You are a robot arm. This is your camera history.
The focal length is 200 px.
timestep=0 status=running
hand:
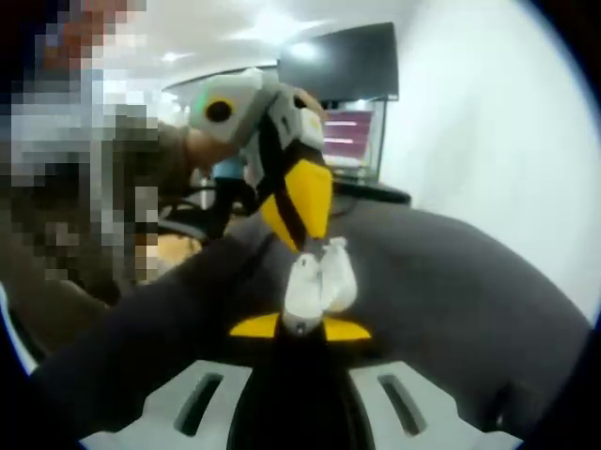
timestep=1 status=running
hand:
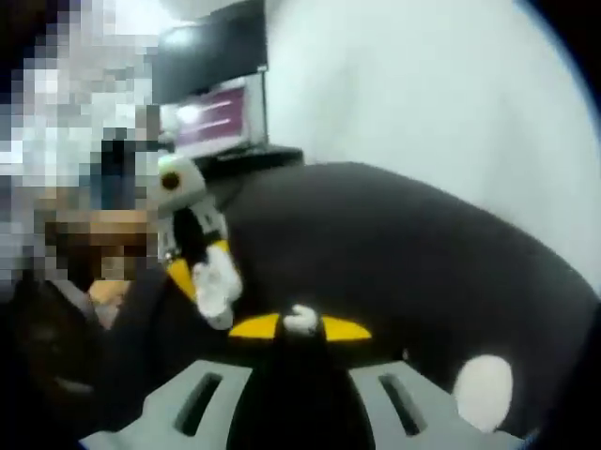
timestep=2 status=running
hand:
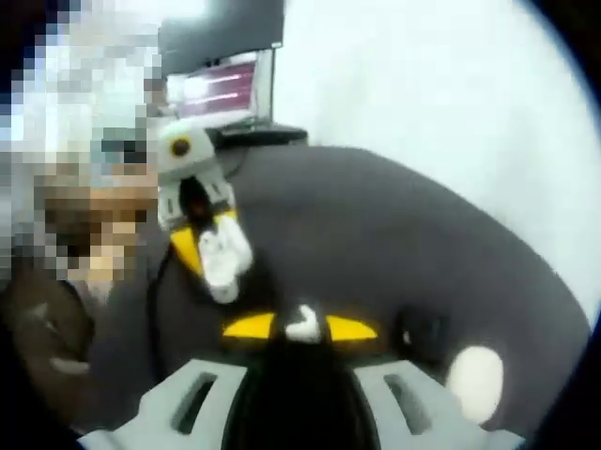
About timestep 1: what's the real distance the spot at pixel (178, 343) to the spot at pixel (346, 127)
978 mm
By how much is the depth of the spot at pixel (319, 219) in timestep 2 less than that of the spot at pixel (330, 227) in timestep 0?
76 mm
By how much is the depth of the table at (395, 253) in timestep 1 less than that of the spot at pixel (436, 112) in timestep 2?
196 mm
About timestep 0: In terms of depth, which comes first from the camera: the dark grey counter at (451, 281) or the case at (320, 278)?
the case
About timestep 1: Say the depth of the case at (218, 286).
133 mm
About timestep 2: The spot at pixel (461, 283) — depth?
156 mm
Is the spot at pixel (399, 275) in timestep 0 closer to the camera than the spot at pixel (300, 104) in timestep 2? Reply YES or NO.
YES
